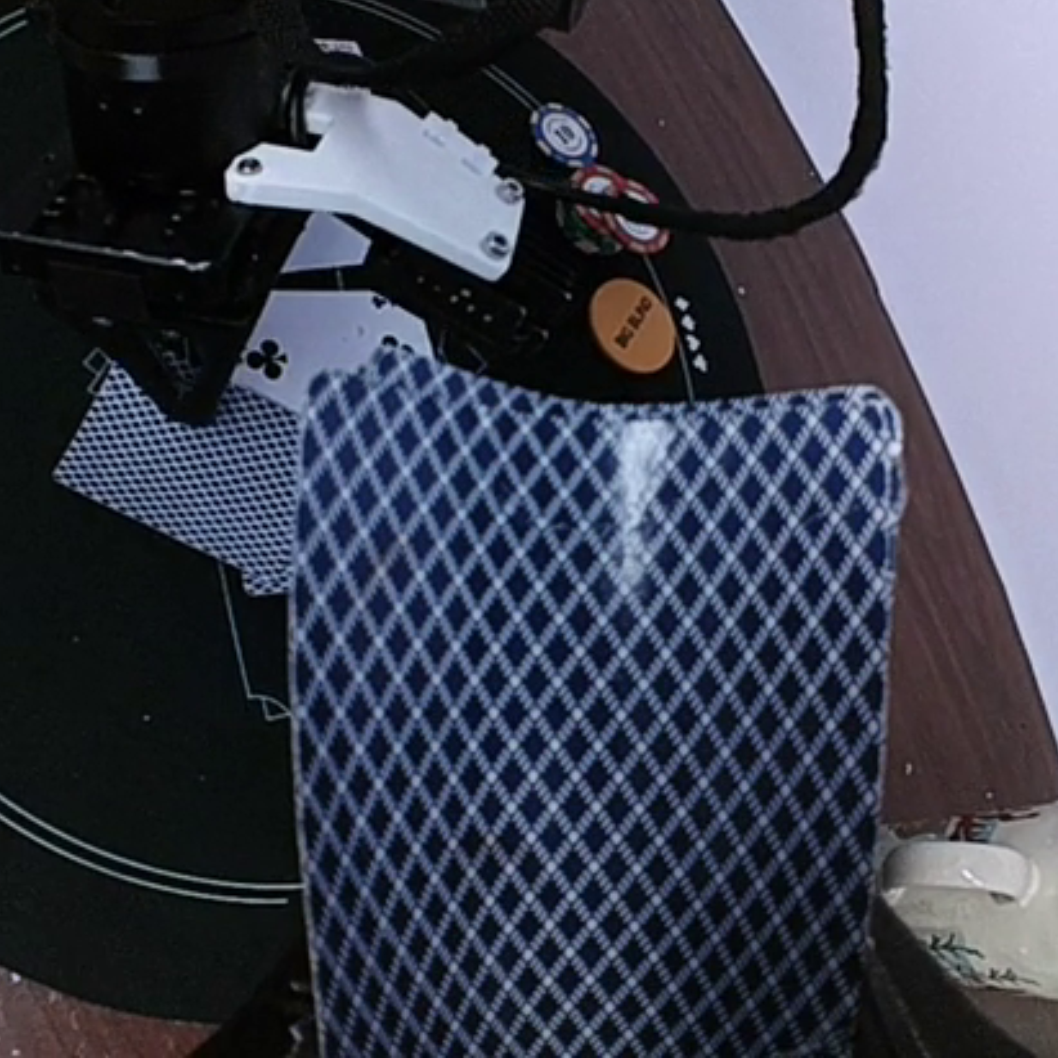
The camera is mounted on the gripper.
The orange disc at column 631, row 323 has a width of 2 inches.
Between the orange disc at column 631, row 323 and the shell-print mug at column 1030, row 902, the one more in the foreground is the shell-print mug.
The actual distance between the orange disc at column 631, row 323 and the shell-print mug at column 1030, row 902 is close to 12 inches.
